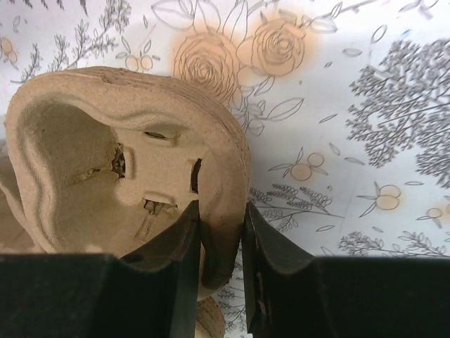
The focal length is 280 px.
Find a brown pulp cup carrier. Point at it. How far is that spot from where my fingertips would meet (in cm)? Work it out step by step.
Where the fingertips would meet: at (222, 207), depth ~ 14.9 cm
Brown pulp cup carrier: at (114, 147), depth ~ 15.7 cm
Ahead = object depth - fingertip depth = 15.7 - 14.9 = 0.8 cm
Right of the fingertips ~ -6.2 cm
Down from the fingertips ~ -3.3 cm
Straight-line distance = sqrt(ahead**2 + right**2 + down**2) = sqrt(0.8**2 + (-6.2)**2 + (-3.3)**2) = 7.1 cm
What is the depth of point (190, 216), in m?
0.12
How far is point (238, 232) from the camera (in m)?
0.12
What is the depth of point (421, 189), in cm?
13.9
